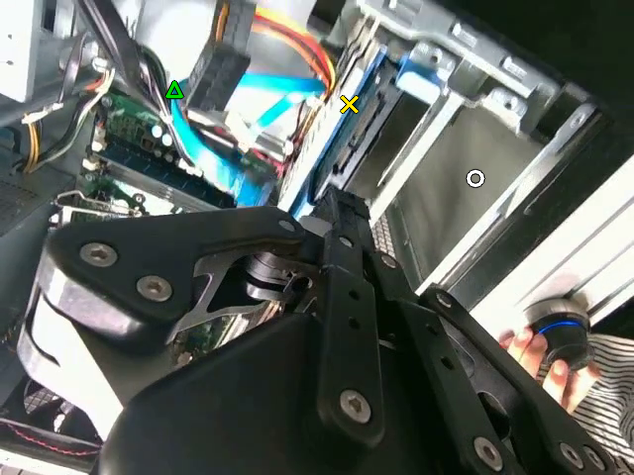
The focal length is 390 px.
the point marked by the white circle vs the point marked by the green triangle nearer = point marked by the green triangle
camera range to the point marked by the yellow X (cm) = 17.2
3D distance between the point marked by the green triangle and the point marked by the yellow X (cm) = 7.6
